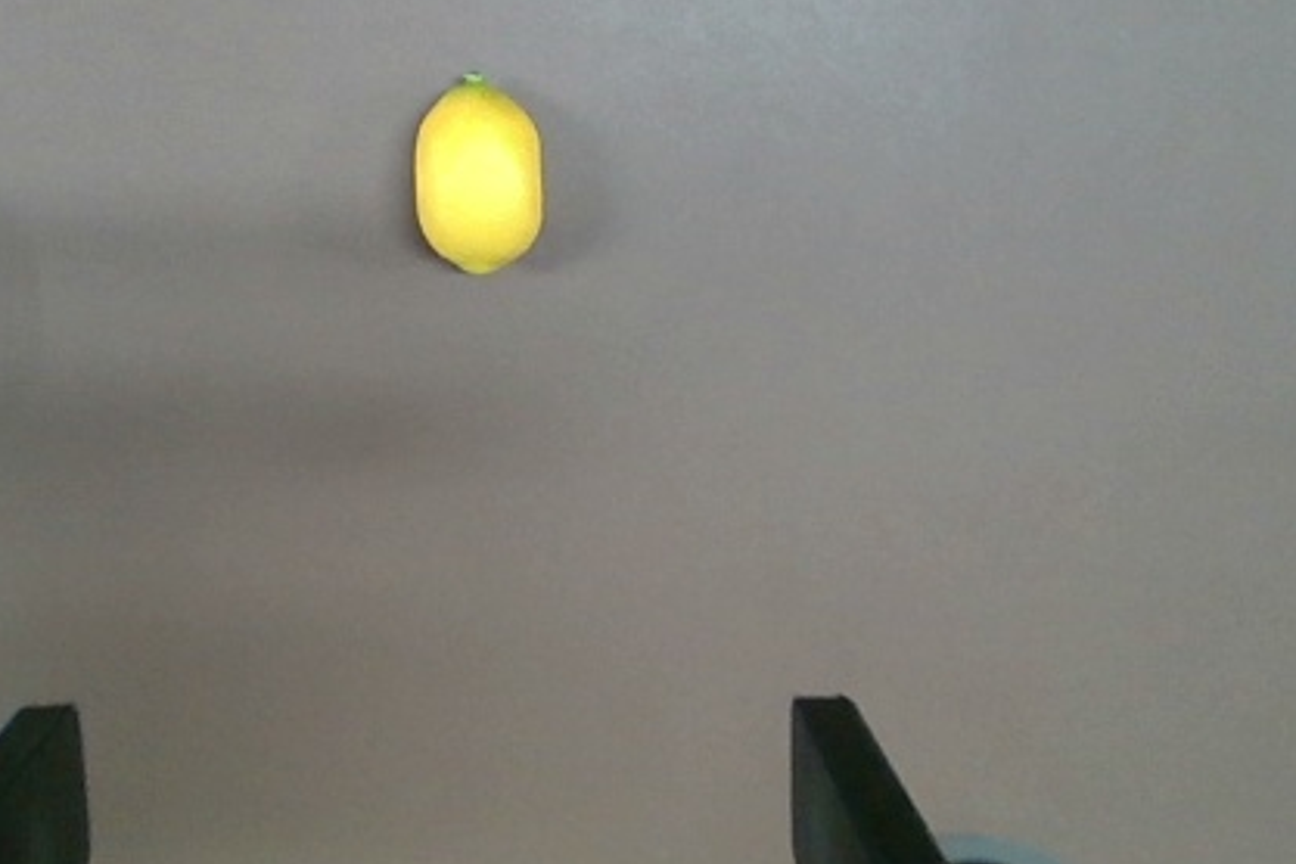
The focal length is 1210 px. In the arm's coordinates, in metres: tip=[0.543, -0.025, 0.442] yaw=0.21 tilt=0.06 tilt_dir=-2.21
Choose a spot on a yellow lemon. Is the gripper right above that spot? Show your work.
Yellow lemon: pixel (473, 141)
Spot straight below the gripper: (529, 258)
Error right in the picture ≈ -0.023 m
Error up in the picture ≈ 0.062 m
Picture right, in the arm's axes = (cos(yaw), sin(yaw)) = (cos(0.21), sin(0.21)) = (0.978, 0.208)
Picture up, in the arm's axes = (-sin(yaw), cos(yaw)) = (-0.208, 0.978)
Move = error right * picture right + error up * picture up = -0.023 * (0.978, 0.208) + 0.062 * (-0.208, 0.978) = (-0.035, 0.056) m
New position = tip + move = (0.543, -0.025) + (-0.035, 0.056) = (0.508, 0.031) m
Distance to move = sqrt((-0.035)^2 + 0.056^2) = 0.066 m
Lined up (within 0.02 m)? 0.066 >= 0.02, so no
